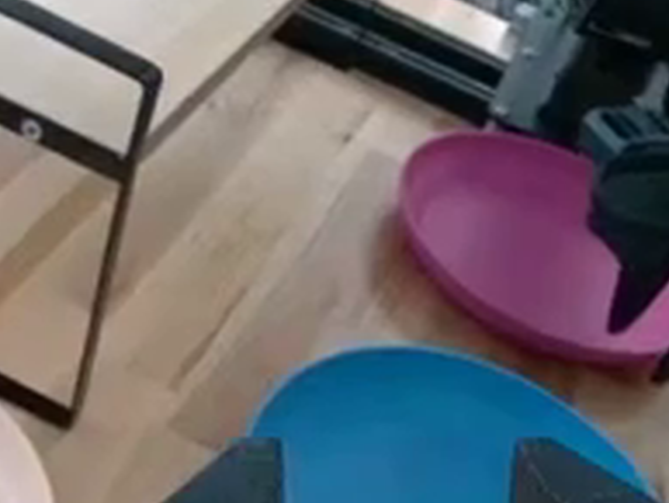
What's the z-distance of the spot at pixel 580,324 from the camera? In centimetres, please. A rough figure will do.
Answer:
About 64 centimetres.
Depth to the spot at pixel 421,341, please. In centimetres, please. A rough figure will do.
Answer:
About 59 centimetres.
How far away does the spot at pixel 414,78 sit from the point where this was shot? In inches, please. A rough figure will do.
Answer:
About 31 inches.
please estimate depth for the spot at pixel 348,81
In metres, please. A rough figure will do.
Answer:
About 0.78 metres.
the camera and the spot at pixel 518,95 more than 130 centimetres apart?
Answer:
No.
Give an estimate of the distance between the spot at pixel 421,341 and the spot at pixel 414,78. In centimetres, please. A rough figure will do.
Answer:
About 26 centimetres.
